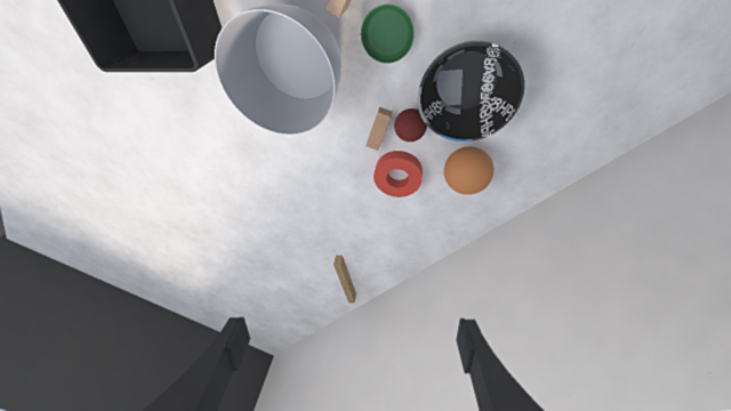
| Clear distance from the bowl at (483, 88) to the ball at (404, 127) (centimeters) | 1 |
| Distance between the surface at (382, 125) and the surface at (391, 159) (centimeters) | 5 |
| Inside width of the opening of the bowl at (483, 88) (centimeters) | 10 |
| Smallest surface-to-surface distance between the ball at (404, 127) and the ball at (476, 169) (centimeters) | 4 |
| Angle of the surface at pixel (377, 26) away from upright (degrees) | 90 |
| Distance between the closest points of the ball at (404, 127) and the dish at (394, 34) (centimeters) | 5 |
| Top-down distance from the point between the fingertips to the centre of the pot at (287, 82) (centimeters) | 12 |
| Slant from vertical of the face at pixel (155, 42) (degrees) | 90 |
